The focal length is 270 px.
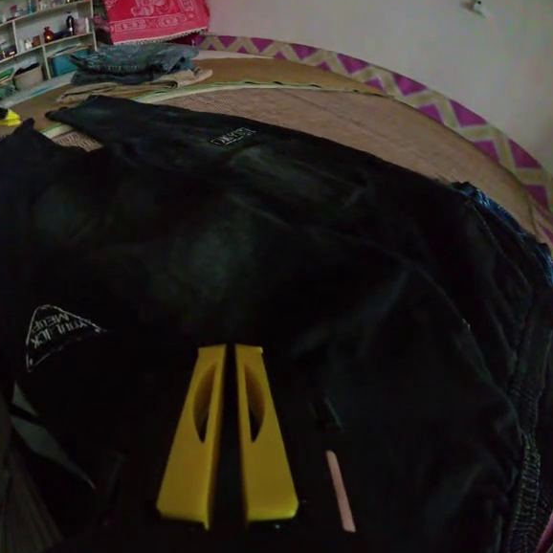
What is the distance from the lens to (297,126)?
735mm

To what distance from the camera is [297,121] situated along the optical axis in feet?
2.552

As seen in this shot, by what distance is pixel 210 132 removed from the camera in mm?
595

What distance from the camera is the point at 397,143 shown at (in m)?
0.888

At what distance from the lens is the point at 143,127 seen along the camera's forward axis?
60.3 centimetres

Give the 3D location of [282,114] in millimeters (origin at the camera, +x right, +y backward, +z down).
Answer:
(33, -803, -507)

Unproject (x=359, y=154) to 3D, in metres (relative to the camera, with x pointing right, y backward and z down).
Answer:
(0.188, -0.595, -0.279)

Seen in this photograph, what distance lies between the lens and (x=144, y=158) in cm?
48.5

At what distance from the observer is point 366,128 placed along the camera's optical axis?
35.73 inches

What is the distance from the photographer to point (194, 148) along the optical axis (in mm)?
523

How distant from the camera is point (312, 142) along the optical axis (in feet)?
2.025
